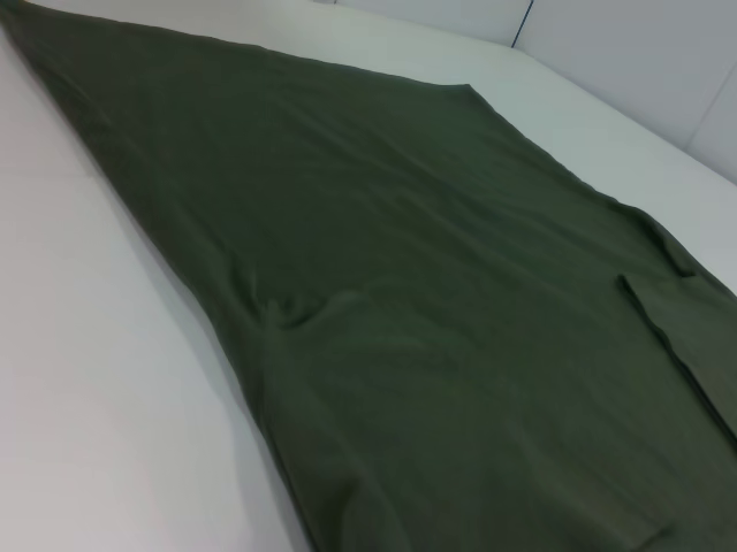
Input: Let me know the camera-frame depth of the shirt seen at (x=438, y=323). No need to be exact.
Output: Depth: 15 inches.
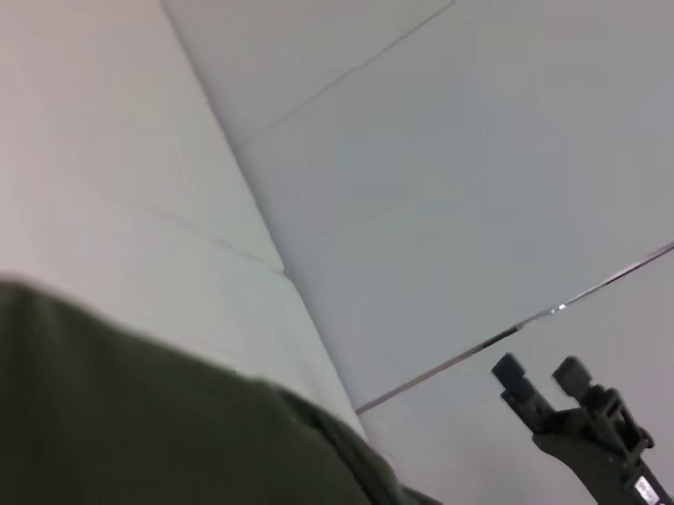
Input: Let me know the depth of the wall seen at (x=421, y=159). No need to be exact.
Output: Depth: 30 inches.
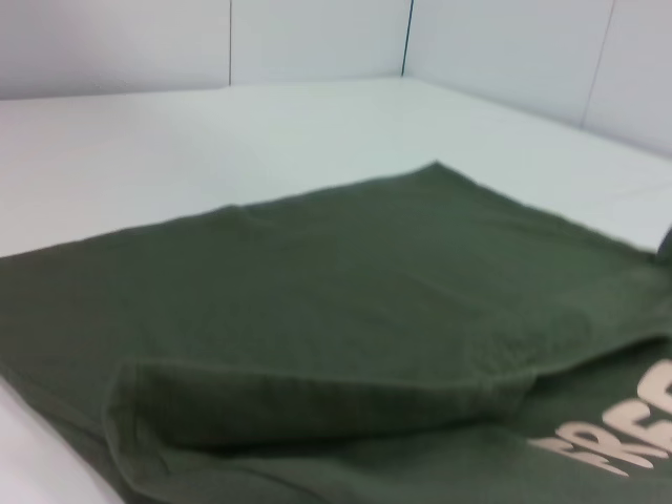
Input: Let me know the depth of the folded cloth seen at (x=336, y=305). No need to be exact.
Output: Depth: 18 inches.
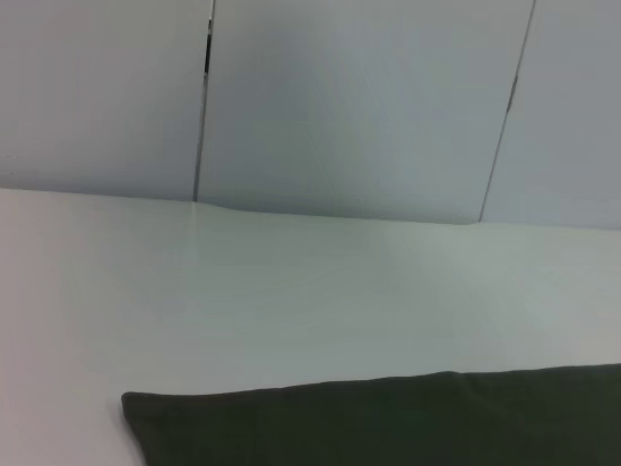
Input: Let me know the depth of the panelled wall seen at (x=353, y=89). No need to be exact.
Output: Depth: 33 inches.
